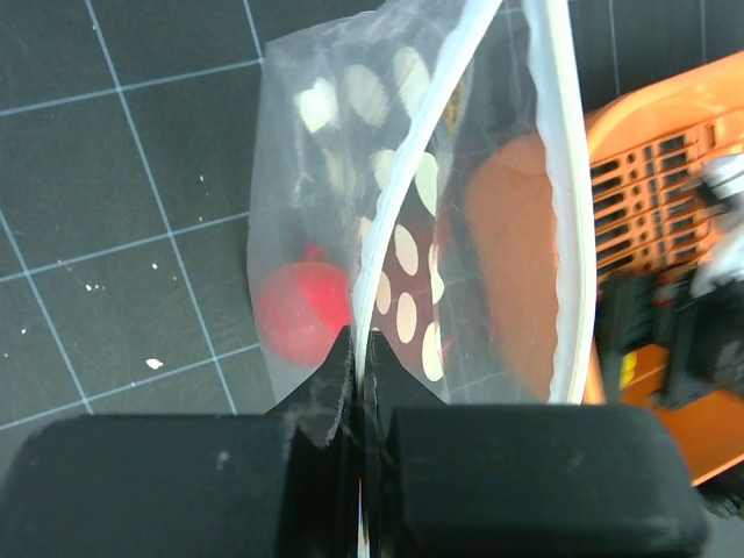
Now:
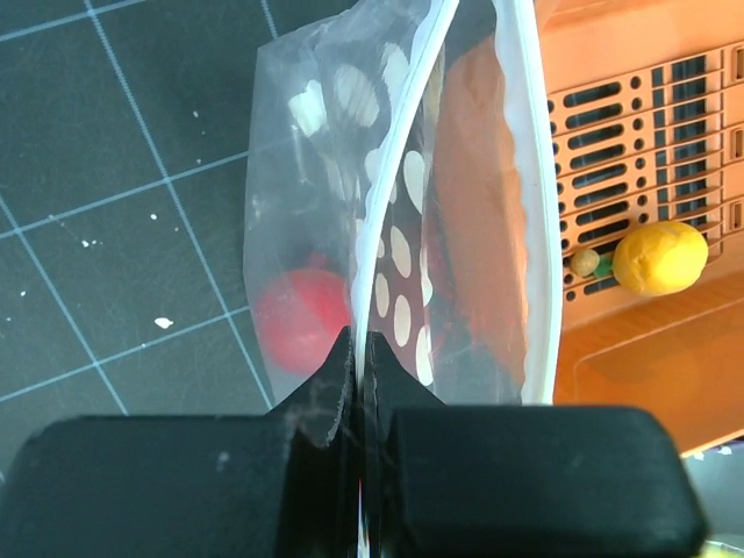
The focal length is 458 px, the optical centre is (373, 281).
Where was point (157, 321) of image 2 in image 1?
[148, 362]
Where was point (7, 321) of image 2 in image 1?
[4, 356]
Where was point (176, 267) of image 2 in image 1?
[170, 313]
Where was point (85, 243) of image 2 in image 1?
[88, 287]
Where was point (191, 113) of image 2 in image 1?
[197, 177]
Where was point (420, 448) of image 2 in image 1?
on the gripper
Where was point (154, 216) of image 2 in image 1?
[155, 266]
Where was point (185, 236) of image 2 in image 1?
[182, 285]
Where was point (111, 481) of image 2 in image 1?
on the gripper
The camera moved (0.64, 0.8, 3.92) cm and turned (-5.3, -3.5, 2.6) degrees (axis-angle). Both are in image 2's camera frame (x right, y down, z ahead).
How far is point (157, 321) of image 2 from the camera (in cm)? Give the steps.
Match in image 1: (148, 362)
Lens distortion: small
With the camera's turn undone = (148, 362) rotated by (5.3, 3.5, -2.6) degrees = (187, 326)
Disparity in x = 187 - 157 = 30 px
Pixels from centre = 187 - 373 = -186 px
Depth = (focal length * move right - pixels from centre * move ahead) / disparity = (458 * 0.64 - (-186) * 3.92) / 30 = (293.12 - (-729.12)) / 30 = 1022.24 / 30 = 34.1 cm
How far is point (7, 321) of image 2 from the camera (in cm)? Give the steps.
Match in image 1: (4, 356)
Lens distortion: small
With the camera's turn undone = (4, 356) rotated by (5.3, 3.5, -2.6) degrees = (55, 326)
Disparity in x = 55 - 7 = 48 px
Pixels from centre = 55 - 373 = -318 px
Depth = (focal length * move right - pixels from centre * move ahead) / disparity = (458 * 0.64 - (-318) * 3.92) / 48 = (293.12 - (-1246.56)) / 48 = 1539.68 / 48 = 32.1 cm
